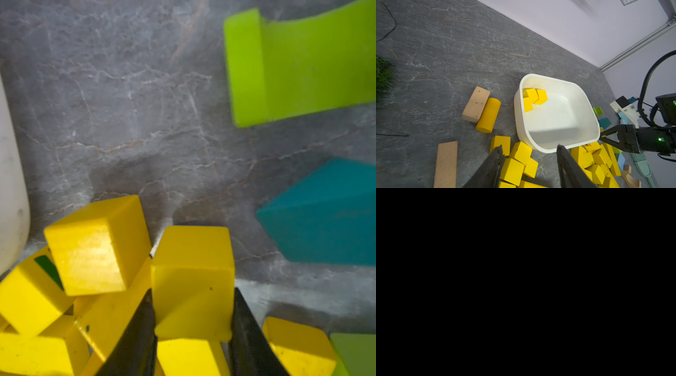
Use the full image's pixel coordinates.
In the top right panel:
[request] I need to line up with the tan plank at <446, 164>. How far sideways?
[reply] left by 11.9 centimeters
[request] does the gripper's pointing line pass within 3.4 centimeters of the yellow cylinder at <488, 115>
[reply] no
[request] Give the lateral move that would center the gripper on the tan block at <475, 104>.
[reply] left by 9.6 centimeters
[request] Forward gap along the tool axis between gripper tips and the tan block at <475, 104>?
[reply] 10.3 centimeters
